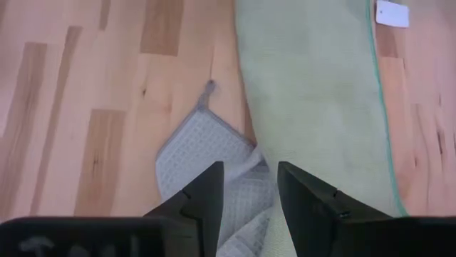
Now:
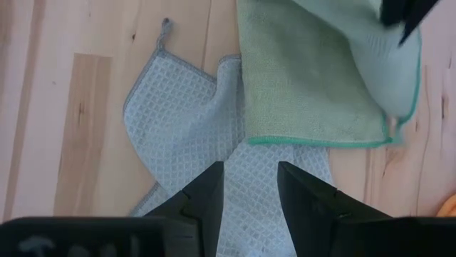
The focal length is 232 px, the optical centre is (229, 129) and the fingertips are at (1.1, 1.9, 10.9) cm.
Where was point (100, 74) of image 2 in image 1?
[114, 127]
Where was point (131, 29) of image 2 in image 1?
[142, 84]
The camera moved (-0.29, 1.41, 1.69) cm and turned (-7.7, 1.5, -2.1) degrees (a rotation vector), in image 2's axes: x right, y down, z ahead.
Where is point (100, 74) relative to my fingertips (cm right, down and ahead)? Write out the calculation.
In image 1: (114, 127)
Lens distortion: small
With the camera's turn undone = (114, 127) rotated by (7.7, -1.5, 2.1) degrees = (106, 91)
Parallax in y = 91 − 74 = 17 px
Pixels from centre = 91 − 129 = -38 px
Depth = (focal length × move down − pixels from centre × move ahead) / parallax = (232 × 1.41 − (-38) × 1.69) / 17 = (327.12 − (-64.22)) / 17 = 391.34 / 17 = 23.0 cm
Right of the camera = (x − centre x) × depth / focal length = (100 − 229) × 23.0 / 232 = -12.8 cm
Down from the camera = (y − centre y) × depth / focal length = (74 − 129) × 23.0 / 232 = -5.5 cm
Offset = (right, down, depth) − fingertips = (-12.8, -5.5, 23.0) − (1.1, 1.9, 10.9) = (-13.9, -7.4, 12.1) cm
Between the fingers? no
